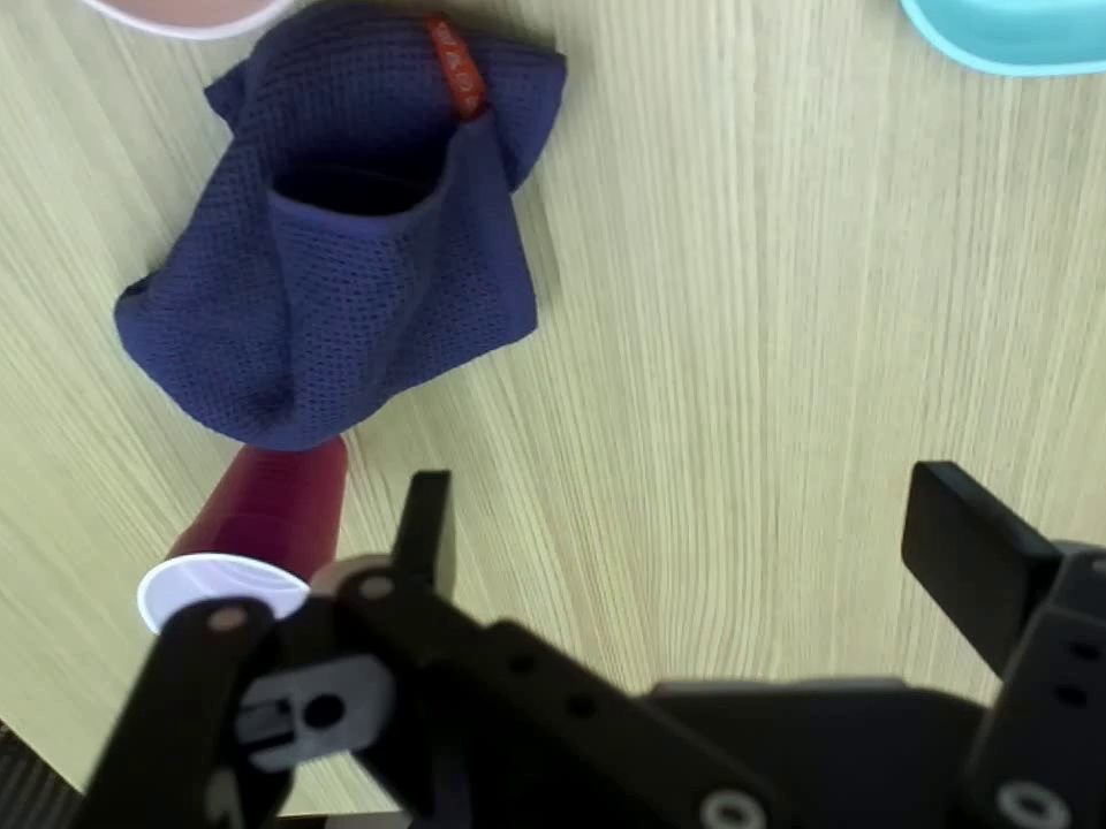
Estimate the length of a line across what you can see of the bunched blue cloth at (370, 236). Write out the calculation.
Real size ≈ 14.0 cm
Edge pixels: (199, 199), (528, 271)
Apparent size = sqrt((528 - 199)^2 + (271 - 199)^2) = 337 px
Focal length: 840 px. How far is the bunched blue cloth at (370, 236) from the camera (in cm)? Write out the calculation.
Distance = focal length * real size / apparent size = 840 * 14.0 / 337 = 34.9 cm
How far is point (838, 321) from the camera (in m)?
0.42
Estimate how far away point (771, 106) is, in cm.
35.2
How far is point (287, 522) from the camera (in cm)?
40.5
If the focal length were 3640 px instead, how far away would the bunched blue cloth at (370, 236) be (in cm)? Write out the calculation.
Distance = focal length * real size / apparent size = 3640 * 14.0 / 337 = 151.2 cm
